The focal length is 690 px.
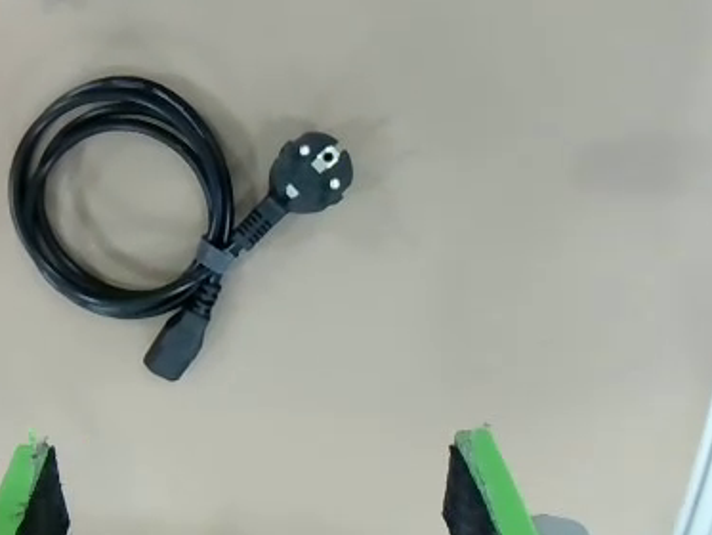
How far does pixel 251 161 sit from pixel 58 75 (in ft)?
0.370

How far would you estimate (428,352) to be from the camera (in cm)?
36.7

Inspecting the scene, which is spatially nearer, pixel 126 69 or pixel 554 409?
pixel 126 69

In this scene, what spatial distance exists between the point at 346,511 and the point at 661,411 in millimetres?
196

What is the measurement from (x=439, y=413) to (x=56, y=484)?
0.274m

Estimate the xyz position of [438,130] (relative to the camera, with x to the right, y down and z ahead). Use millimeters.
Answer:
(42, -67, 338)

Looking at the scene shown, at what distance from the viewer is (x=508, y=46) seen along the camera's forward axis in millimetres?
327

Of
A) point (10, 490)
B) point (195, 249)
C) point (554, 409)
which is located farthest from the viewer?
point (554, 409)

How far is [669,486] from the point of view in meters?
0.392

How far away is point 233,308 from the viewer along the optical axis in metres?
0.361

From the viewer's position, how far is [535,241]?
35.3 cm

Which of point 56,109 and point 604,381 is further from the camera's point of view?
point 604,381

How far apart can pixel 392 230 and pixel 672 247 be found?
0.156m

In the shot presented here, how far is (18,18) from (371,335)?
0.254 meters

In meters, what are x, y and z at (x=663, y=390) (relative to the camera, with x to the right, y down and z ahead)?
(0.181, 0.070, 0.375)

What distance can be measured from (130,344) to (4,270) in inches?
3.35

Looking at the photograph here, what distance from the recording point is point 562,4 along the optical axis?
32.2 cm

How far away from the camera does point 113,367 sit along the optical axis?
0.370 metres

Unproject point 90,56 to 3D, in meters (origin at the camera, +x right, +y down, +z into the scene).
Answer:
(-0.134, -0.110, 0.326)

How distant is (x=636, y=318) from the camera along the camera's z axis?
36.3 centimetres

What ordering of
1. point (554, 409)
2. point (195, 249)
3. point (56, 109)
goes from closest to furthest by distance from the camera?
point (56, 109) → point (195, 249) → point (554, 409)

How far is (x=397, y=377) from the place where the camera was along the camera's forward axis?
0.371 meters
